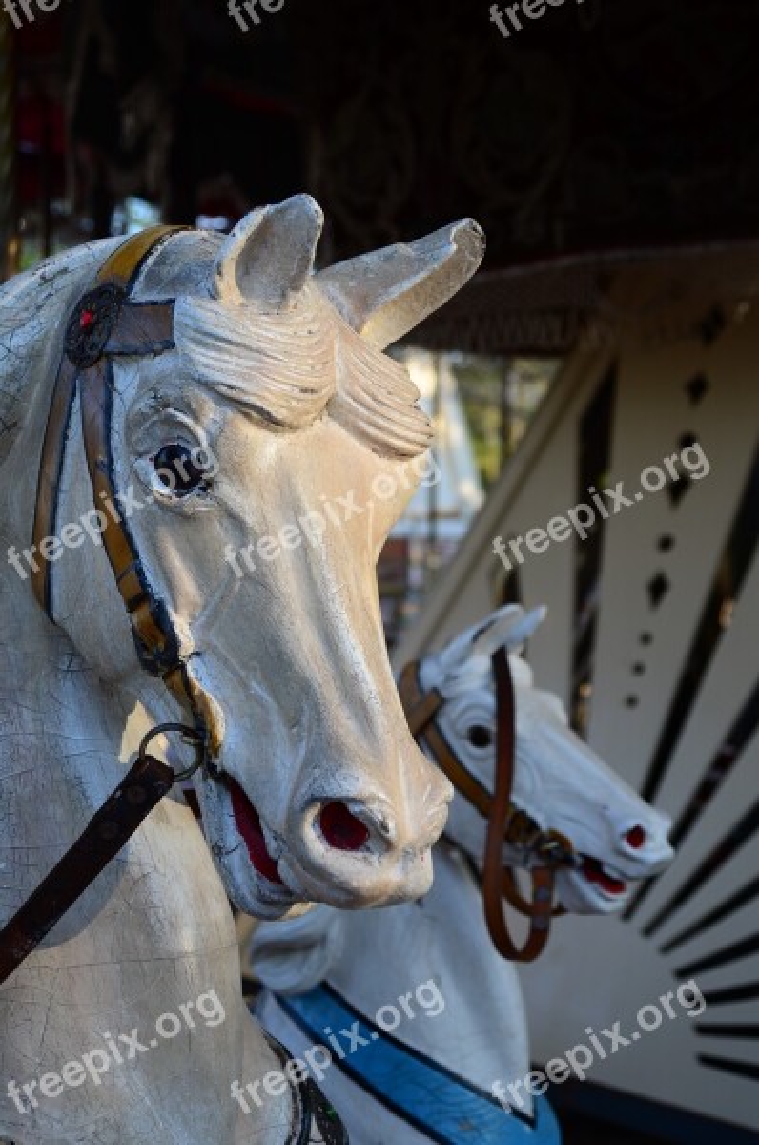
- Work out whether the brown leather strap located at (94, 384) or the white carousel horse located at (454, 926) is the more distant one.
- The white carousel horse.
